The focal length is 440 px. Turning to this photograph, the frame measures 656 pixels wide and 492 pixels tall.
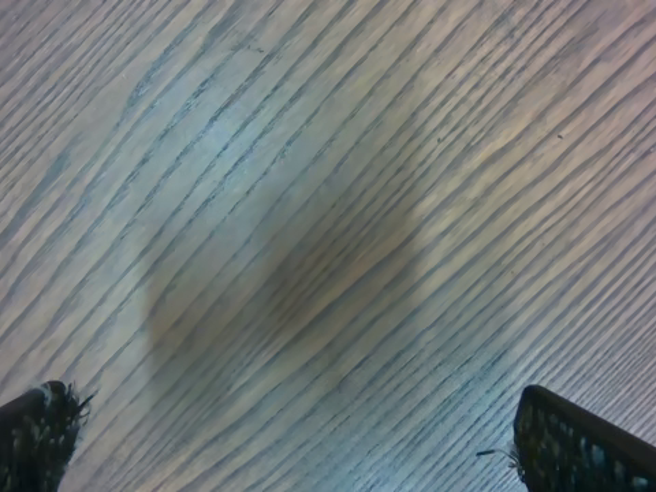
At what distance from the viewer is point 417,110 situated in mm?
187

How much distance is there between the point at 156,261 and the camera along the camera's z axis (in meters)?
0.18

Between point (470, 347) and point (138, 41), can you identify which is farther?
point (470, 347)

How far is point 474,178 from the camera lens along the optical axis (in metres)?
0.19

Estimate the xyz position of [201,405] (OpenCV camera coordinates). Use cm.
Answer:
(-5.5, 6.9, 18.8)

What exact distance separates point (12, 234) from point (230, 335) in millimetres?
99

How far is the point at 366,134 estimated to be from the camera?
18.6cm

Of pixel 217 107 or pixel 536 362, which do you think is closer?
pixel 217 107

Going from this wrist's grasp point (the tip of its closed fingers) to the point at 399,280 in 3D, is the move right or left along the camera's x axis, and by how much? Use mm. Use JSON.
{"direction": "right", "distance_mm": 36}

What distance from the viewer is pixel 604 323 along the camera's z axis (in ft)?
0.67

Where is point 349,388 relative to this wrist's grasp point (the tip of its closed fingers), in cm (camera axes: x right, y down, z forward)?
(1.5, 2.8, 9.9)

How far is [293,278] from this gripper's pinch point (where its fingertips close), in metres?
0.10

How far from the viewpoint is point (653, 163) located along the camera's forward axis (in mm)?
199

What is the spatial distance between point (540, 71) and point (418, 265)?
0.10 meters

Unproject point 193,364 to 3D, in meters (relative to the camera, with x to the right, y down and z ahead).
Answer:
(-0.058, 0.050, 0.186)

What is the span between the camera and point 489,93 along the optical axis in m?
0.19

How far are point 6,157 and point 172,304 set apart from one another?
0.09 metres

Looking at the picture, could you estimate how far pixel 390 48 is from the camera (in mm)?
184

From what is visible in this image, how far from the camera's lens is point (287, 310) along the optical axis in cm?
18.8

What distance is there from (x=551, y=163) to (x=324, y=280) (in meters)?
0.11

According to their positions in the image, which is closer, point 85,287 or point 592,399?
point 85,287

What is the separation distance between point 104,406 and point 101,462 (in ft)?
0.08

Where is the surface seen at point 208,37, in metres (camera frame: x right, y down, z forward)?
(-0.049, -0.085, 0.177)

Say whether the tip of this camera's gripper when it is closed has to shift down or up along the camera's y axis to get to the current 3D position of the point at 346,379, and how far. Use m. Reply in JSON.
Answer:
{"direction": "down", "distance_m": 0.023}

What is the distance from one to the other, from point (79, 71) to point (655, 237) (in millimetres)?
255
